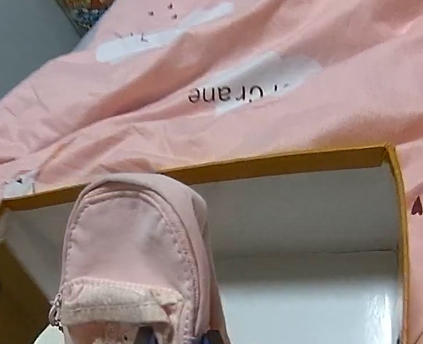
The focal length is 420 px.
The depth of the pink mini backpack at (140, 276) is 5.0 in.
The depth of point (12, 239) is 11.8 in.
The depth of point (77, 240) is 5.2 in.
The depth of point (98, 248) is 5.2 in.
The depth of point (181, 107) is 18.5 in.
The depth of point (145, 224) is 5.0 in.
